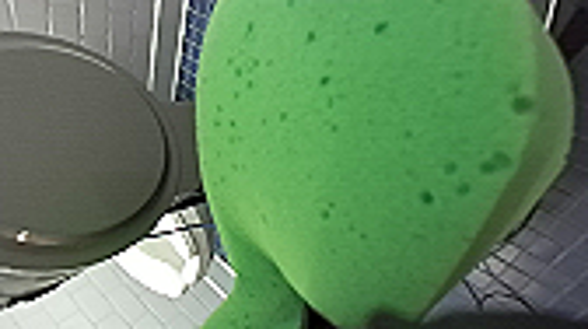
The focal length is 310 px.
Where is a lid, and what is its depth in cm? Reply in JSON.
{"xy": [85, 145], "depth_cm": 16.7}
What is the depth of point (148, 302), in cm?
129.0
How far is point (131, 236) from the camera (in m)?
0.174
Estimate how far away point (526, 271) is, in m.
0.602
